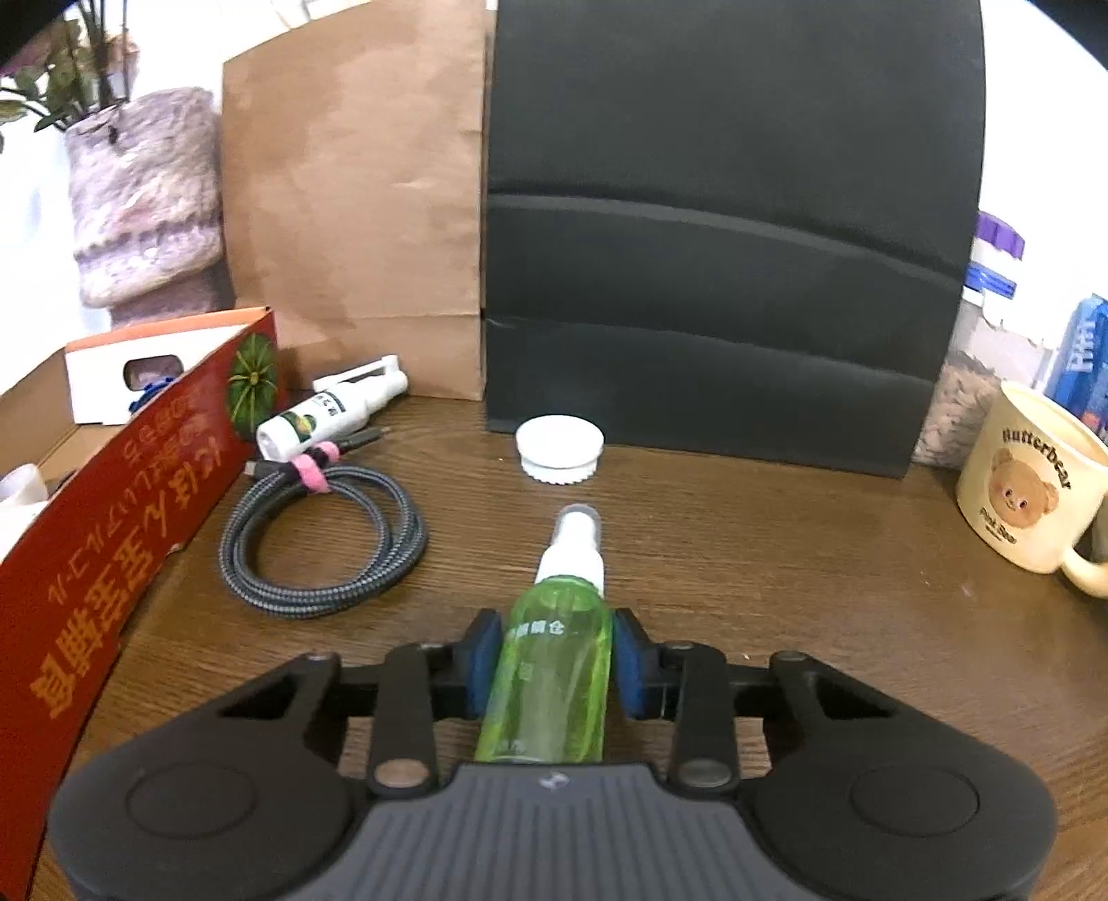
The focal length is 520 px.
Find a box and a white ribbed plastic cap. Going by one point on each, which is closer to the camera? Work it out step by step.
Box: at (147, 479), depth ~ 16.7 cm
White ribbed plastic cap: at (559, 448), depth ~ 24.6 cm
Depths: 16.7 < 24.6
Closer: box
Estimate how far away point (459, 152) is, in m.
0.25
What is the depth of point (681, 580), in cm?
20.4
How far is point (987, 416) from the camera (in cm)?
23.0
